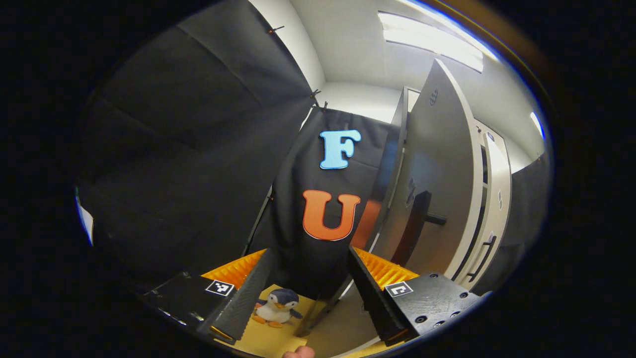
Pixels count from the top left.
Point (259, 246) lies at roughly 937 millimetres from the camera.
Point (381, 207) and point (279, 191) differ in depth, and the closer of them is point (381, 207).
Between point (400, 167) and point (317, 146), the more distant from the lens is point (317, 146).
